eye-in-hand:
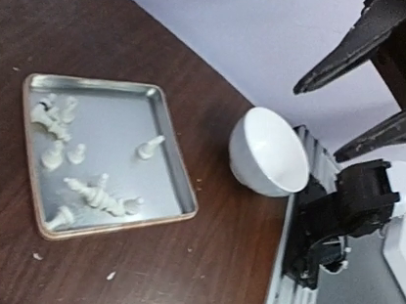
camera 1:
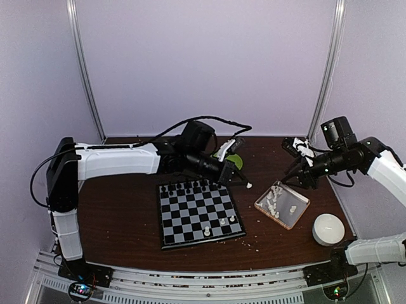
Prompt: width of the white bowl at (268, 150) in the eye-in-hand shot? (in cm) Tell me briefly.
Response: Somewhere near 11.7cm.

